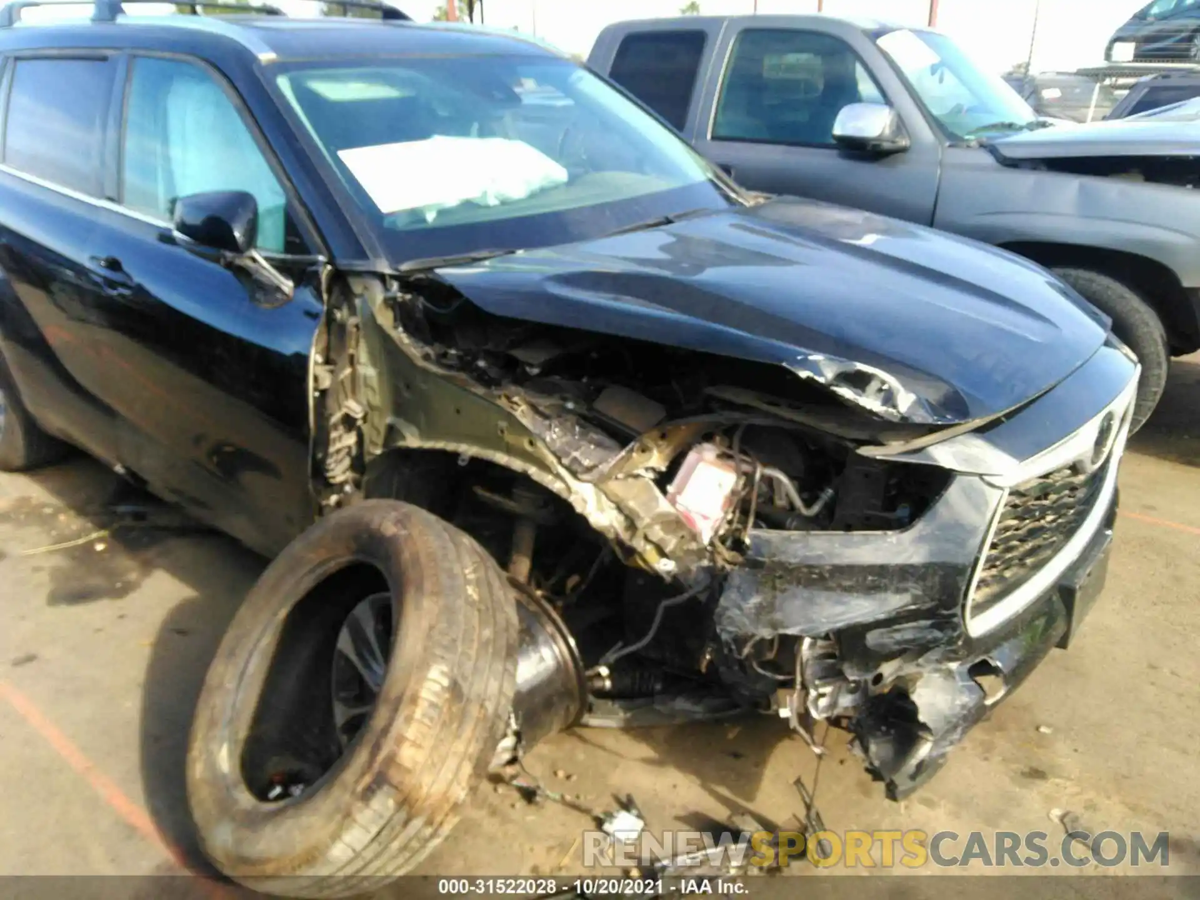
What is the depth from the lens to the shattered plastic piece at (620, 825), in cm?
256.4
